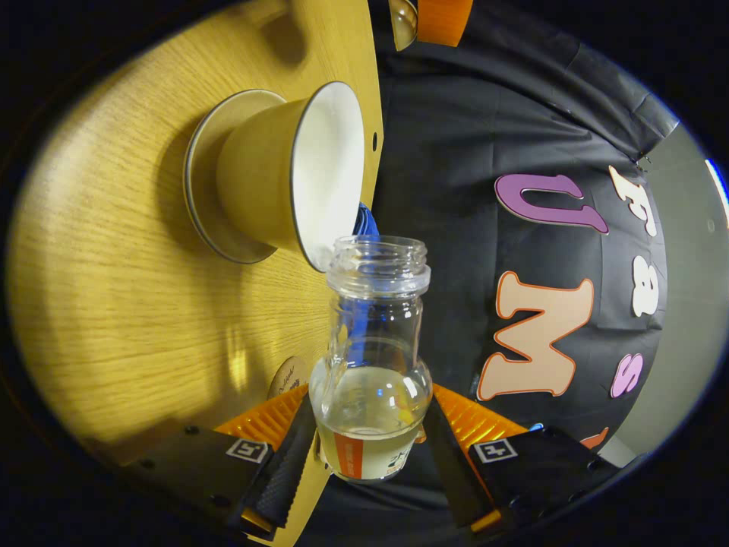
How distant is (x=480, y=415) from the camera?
8.8 centimetres

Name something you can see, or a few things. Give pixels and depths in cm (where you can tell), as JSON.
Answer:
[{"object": "water bottle", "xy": [373, 357]}, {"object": "coaster", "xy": [288, 377], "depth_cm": 21.0}]

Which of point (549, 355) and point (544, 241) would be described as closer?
point (549, 355)

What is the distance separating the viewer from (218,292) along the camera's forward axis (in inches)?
4.65

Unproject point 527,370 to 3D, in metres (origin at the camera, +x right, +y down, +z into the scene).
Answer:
(0.404, 0.271, 0.463)

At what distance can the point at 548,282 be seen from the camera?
1.631 feet

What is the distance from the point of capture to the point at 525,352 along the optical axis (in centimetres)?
47.3

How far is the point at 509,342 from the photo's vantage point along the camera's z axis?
0.49m

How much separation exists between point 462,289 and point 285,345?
0.46 metres

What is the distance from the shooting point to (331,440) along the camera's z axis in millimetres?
94

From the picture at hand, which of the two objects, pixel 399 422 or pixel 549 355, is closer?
pixel 399 422

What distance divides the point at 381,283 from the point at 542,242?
0.65m

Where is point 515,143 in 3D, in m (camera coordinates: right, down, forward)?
(0.479, -0.482, 0.570)

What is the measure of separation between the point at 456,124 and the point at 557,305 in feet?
2.27

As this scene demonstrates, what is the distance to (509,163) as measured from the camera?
56.3 centimetres

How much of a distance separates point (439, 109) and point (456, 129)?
13.1cm

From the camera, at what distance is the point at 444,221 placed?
589mm

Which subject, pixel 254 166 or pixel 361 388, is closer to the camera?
pixel 254 166
